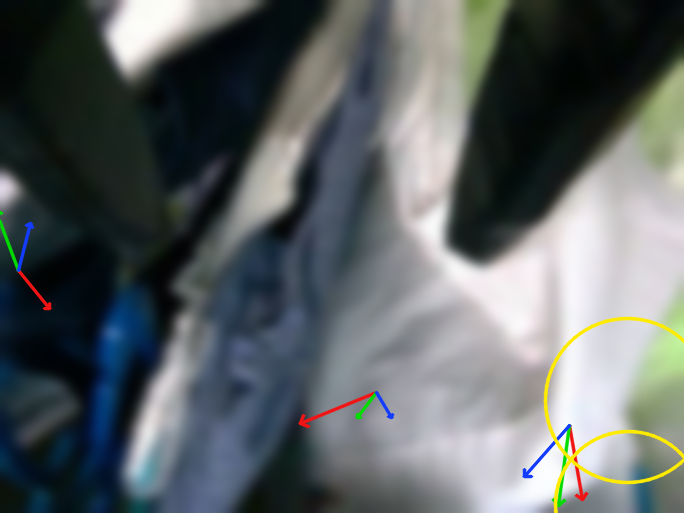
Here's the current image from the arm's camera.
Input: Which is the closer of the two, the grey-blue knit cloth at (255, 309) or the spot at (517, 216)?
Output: the spot at (517, 216)
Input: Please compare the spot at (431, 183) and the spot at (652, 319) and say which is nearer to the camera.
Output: the spot at (652, 319)
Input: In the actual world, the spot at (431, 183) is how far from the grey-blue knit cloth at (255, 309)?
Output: 0.119 m
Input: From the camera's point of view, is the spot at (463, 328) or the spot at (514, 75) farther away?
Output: the spot at (463, 328)
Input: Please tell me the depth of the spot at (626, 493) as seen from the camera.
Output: 0.208 m
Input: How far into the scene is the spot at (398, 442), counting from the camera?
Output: 0.258 m
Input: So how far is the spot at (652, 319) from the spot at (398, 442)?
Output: 0.149 m
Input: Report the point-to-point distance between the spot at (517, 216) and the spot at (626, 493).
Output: 0.210 m
